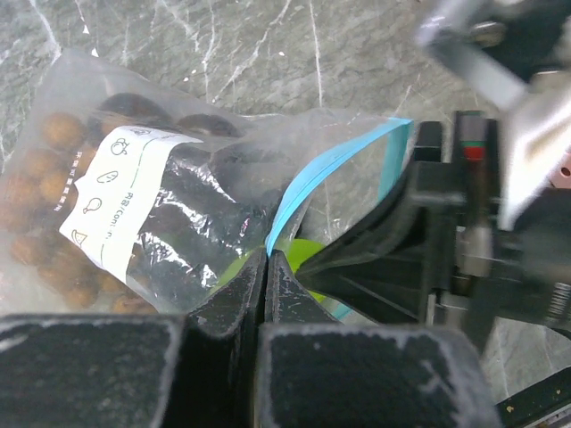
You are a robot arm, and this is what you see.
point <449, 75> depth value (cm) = 32.2
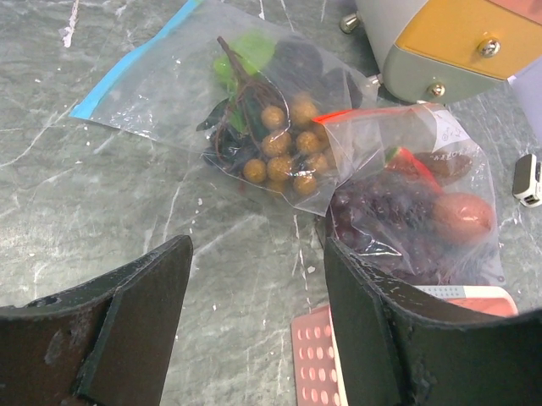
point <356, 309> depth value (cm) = 10.4
